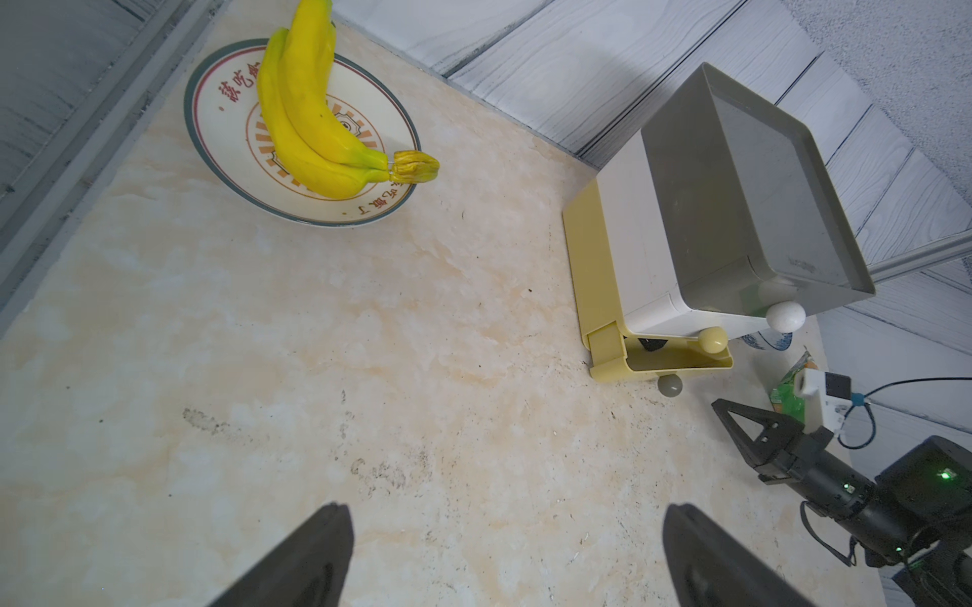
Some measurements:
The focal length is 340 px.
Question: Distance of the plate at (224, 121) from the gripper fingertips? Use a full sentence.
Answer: The plate at (224, 121) is located 387 millimeters from the end effector's fingertips.

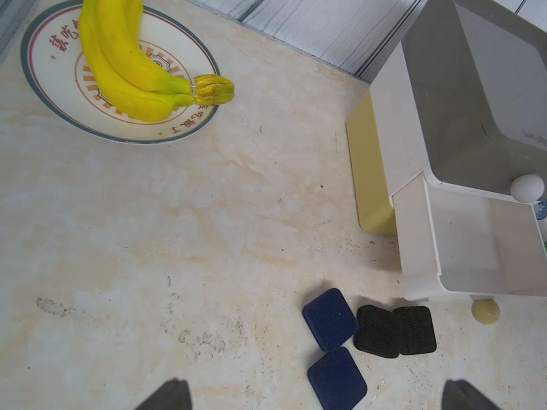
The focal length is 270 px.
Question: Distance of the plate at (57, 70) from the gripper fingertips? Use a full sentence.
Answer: The plate is located 404 millimeters from the end effector's fingertips.

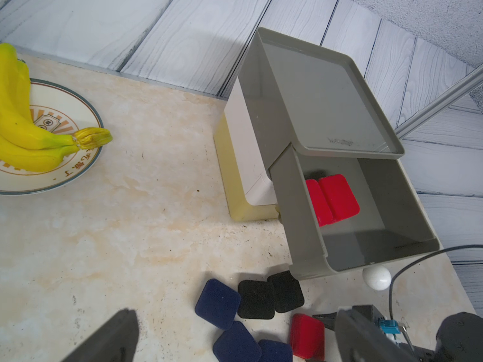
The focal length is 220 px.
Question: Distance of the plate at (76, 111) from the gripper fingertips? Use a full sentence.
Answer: The plate is located 416 millimeters from the end effector's fingertips.

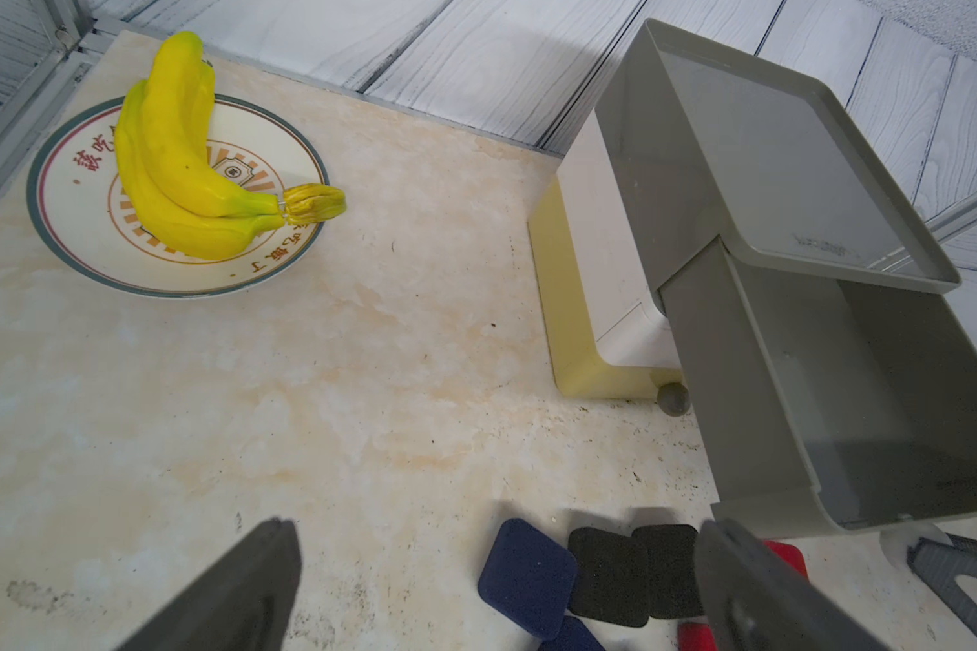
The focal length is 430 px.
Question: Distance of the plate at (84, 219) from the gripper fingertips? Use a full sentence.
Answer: The plate is located 373 millimeters from the end effector's fingertips.

